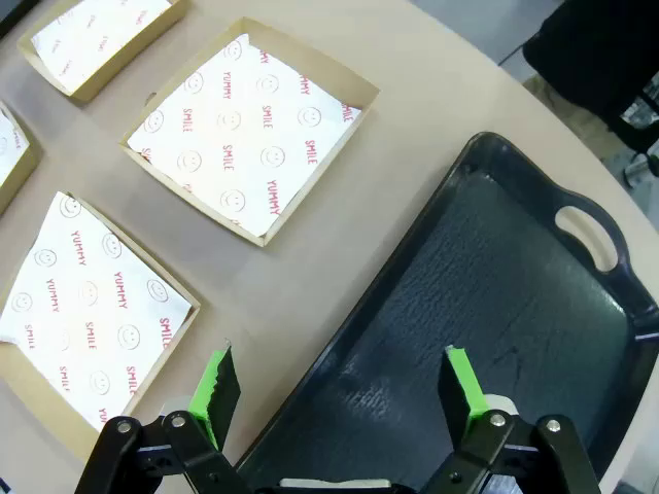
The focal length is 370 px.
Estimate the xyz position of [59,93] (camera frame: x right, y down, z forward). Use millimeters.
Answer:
(-245, -146, 251)

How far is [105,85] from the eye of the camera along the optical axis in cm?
25.7

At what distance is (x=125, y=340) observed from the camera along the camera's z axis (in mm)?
230

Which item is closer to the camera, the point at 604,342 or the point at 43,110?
the point at 43,110

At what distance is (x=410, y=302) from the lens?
0.26 meters

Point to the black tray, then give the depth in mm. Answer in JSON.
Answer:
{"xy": [494, 298], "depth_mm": 264}

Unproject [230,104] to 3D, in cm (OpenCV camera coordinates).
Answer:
(-7.7, -11.7, 26.7)

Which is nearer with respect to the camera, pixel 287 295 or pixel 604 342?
pixel 287 295

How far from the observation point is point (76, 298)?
229mm

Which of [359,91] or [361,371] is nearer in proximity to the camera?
[361,371]

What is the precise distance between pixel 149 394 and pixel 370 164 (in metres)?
0.23

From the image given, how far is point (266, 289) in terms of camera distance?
249 mm

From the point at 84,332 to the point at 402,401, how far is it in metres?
0.23

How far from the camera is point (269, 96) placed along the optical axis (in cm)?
27.2

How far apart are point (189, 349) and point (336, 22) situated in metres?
0.30

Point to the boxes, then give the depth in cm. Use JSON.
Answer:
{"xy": [252, 128], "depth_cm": 26.5}

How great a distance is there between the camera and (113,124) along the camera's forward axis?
253 millimetres

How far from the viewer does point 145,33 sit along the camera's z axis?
0.818ft

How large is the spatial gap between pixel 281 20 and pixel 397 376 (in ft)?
1.02
